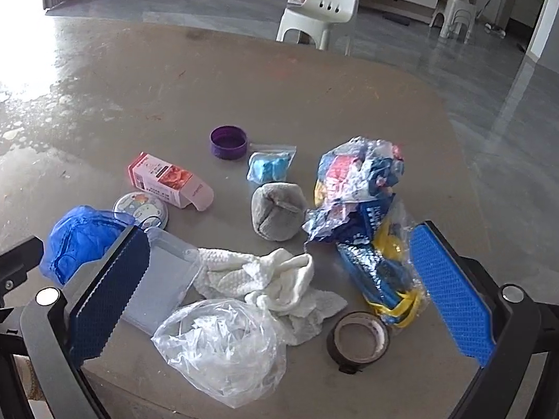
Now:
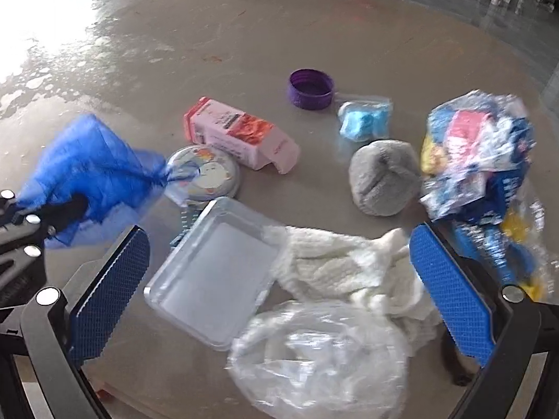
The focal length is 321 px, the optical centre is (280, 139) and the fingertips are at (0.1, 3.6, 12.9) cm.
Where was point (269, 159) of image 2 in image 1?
[189, 200]
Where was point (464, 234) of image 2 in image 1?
[344, 252]
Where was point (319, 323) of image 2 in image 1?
[214, 310]
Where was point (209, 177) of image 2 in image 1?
[144, 215]
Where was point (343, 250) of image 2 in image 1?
[238, 264]
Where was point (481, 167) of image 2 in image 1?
[344, 200]
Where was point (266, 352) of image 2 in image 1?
[179, 331]
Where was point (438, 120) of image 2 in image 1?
[323, 163]
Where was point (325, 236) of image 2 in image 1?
[224, 254]
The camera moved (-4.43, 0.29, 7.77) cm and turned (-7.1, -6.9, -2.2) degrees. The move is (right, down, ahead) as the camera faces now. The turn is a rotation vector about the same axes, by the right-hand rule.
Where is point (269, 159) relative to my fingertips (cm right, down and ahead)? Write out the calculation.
In image 1: (189, 200)
Lens distortion: too large to triangulate
Depth by eye ≈ 24.2 cm
Right of the camera = (x - centre x) × depth / focal length = (269 - 280) × 24.2 / 321 = -0.8 cm
Down from the camera = (y - centre y) × depth / focal length = (159 - 139) × 24.2 / 321 = 1.5 cm
From the fingertips = (right, down, depth) - fingertips = (-0.8, 1.5, 24.2) - (0.1, 3.6, 12.9) = (-0.9, -2.1, 11.3) cm
Would the fingertips close on that exact spot? no
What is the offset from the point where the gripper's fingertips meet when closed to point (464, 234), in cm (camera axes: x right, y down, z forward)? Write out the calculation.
In image 1: (344, 252)
Lens distortion: too large to triangulate
Depth by eye ≈ 19.0 cm
Right of the camera ≈ 12.9 cm
Down from the camera ≈ 6.6 cm
From the fingertips = (right, down, depth) - fingertips = (12.9, 6.6, 19.0) - (0.1, 3.6, 12.9) = (12.8, 3.0, 6.1) cm
Would the fingertips close on that exact spot? no
